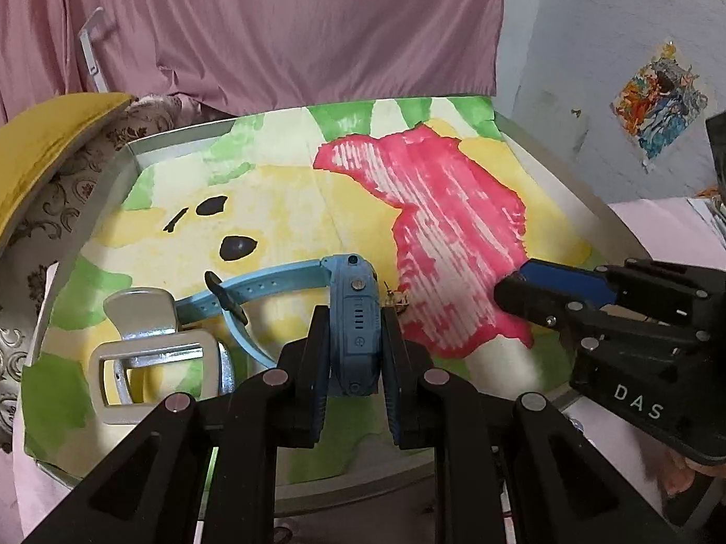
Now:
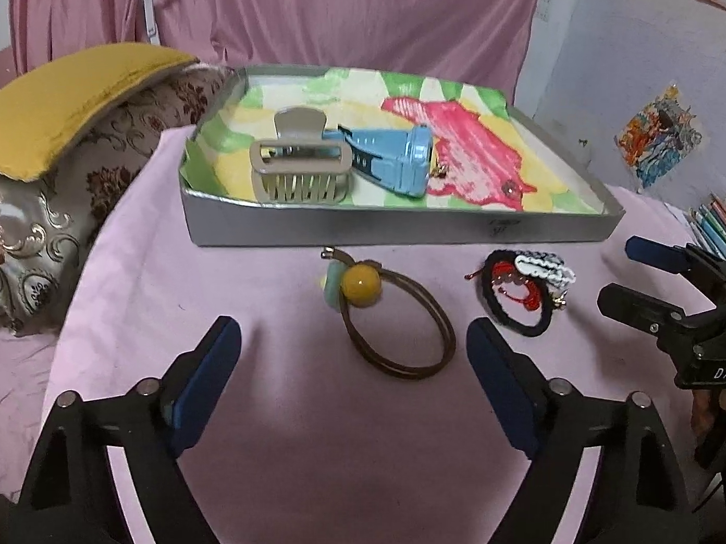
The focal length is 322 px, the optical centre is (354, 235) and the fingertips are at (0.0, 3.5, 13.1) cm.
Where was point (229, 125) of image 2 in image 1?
[101, 261]
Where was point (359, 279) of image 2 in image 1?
out of view
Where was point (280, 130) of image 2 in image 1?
[123, 329]
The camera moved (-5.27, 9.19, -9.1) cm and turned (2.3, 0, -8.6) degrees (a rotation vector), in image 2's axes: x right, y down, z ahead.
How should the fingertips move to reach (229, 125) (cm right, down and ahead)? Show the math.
In image 1: (101, 261)
Lens distortion: too large to triangulate
Depth by eye: about 24.4 cm
Right of the camera: about -10.5 cm
Down from the camera: about -9.2 cm
Offset = (right, down, depth) - fingertips = (-10.5, -9.2, 24.4) - (0.0, 3.5, 13.1) = (-10.5, -12.7, 11.3) cm
Would the fingertips close on that exact spot? no
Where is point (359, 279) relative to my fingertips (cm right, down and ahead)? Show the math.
In image 1: out of view, so can't triangulate
Depth by eye: about 14.2 cm
Right of the camera = (x - centre x) * depth / focal length = (359 - 354) * 14.2 / 322 = 0.2 cm
Down from the camera = (y - centre y) * depth / focal length = (279 - 235) * 14.2 / 322 = 1.9 cm
Offset = (right, down, depth) - fingertips = (0.2, 1.9, 14.2) - (0.0, 3.5, 13.1) = (0.2, -1.6, 1.1) cm
Would the fingertips close on that exact spot? no
